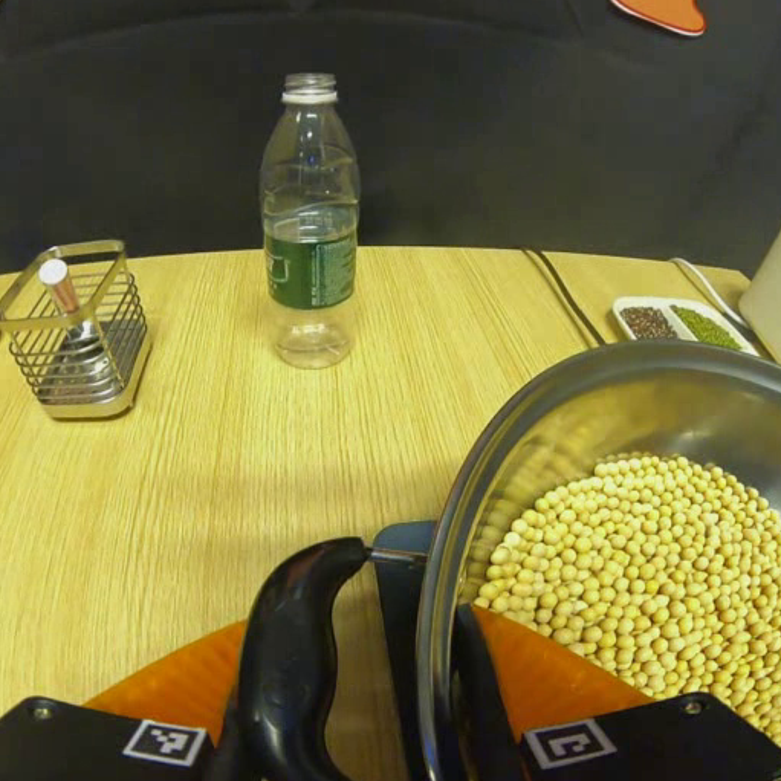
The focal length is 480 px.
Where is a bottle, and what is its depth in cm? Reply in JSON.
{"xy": [309, 174], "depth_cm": 26.3}
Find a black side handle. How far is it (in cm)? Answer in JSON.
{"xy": [289, 667], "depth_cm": 9.4}
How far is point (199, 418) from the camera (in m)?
0.324
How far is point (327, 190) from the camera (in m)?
0.270
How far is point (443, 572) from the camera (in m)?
0.116
